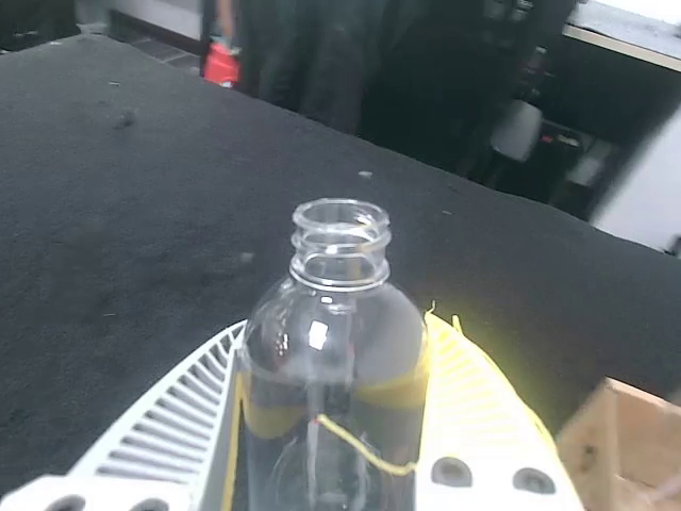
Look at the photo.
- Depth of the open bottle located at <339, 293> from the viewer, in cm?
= 10.1
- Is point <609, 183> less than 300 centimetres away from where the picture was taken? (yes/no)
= Yes
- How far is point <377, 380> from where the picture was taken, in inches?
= 3.8
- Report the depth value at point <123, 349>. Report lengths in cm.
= 23.5
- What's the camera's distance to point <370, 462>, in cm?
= 10.0
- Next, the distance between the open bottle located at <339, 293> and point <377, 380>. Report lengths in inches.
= 0.8
